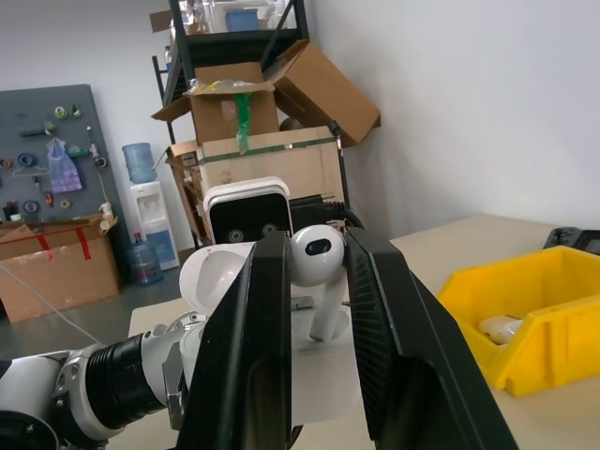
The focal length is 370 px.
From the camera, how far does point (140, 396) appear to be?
224mm

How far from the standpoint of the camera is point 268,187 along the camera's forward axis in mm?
200

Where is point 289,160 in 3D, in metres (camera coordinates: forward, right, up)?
(1.059, -0.021, 0.183)

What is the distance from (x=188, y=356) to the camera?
15.5 cm

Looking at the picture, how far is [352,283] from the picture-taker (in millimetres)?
85

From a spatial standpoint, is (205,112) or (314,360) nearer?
(314,360)

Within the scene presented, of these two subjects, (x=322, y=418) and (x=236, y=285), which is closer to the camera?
(x=236, y=285)

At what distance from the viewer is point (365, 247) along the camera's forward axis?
0.080m

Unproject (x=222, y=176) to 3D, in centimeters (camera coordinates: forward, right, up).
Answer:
(102.5, -20.3, 13.4)

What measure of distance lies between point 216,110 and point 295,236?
3.300ft

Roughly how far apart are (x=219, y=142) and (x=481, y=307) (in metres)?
0.782

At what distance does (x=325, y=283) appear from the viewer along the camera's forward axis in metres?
0.100

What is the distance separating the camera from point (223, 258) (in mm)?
137

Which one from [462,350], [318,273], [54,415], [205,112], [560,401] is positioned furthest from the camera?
[205,112]

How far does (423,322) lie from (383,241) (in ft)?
0.080

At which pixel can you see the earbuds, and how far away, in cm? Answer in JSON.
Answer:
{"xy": [318, 253], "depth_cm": 9.5}

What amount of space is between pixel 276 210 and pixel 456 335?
0.490ft

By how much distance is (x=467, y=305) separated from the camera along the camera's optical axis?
428 mm
